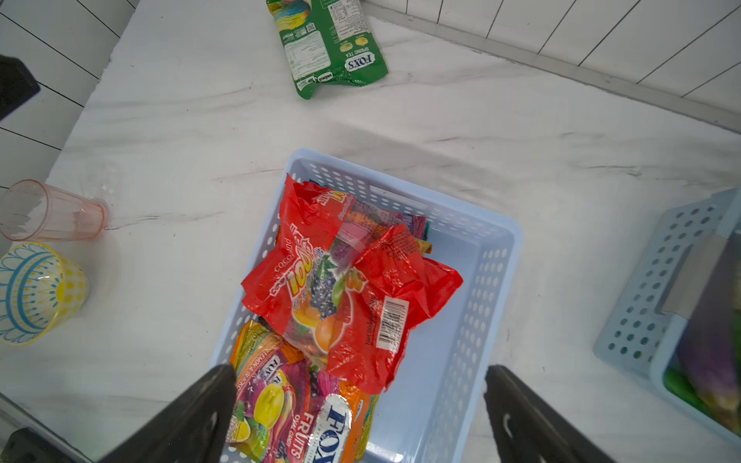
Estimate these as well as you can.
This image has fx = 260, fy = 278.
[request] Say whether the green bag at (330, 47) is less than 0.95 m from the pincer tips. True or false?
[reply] True
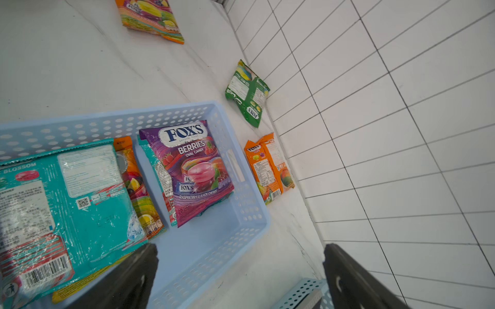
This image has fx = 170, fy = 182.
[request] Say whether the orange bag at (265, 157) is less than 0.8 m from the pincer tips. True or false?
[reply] True
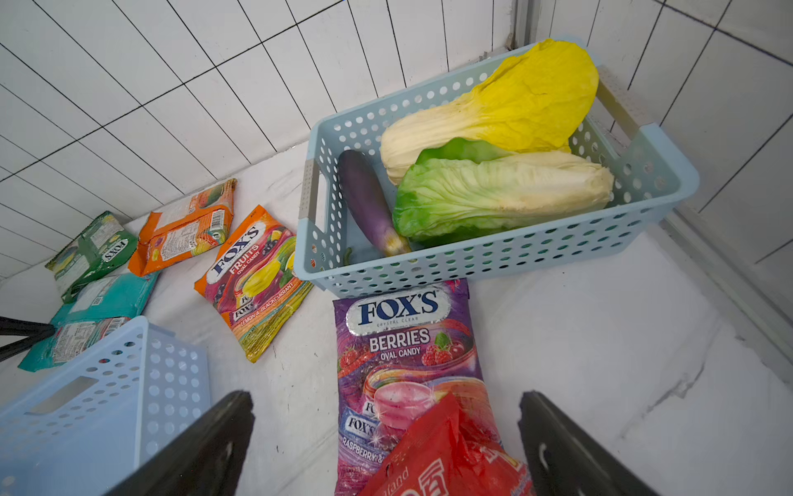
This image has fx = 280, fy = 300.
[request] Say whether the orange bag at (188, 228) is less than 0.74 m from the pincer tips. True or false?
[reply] True
